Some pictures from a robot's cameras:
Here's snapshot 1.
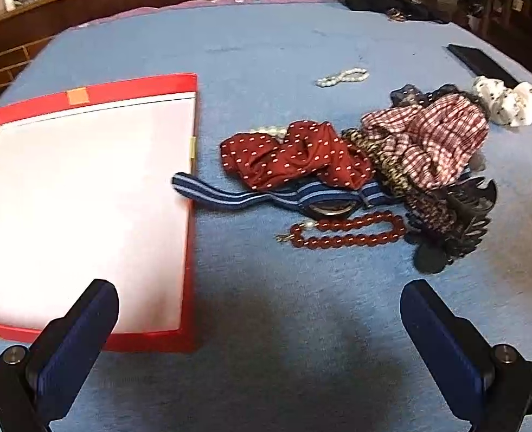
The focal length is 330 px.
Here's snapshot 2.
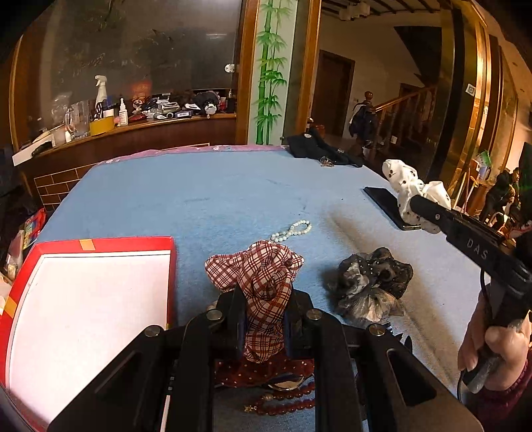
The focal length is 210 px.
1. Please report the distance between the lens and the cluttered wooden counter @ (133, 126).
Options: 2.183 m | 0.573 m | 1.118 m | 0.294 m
0.573 m
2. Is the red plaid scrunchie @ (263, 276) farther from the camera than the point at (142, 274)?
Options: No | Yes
No
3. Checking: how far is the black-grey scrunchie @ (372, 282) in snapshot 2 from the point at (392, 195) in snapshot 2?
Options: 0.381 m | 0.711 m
0.381 m
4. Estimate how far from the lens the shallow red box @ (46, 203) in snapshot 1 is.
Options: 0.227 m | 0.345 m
0.227 m
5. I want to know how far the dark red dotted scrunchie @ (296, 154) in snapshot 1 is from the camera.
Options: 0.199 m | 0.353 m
0.199 m
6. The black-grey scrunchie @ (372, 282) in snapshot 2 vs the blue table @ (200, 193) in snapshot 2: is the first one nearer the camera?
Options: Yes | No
Yes
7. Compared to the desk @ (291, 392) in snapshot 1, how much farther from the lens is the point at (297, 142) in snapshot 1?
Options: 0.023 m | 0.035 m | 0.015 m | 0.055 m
0.055 m
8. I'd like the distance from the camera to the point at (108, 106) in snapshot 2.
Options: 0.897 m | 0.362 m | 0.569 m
0.569 m
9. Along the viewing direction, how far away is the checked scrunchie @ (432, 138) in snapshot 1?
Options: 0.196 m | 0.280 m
0.196 m
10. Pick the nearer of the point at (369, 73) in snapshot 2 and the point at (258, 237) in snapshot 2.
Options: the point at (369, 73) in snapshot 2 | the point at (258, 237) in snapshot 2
the point at (258, 237) in snapshot 2
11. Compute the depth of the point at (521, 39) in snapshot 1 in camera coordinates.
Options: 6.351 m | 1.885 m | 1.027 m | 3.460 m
1.885 m
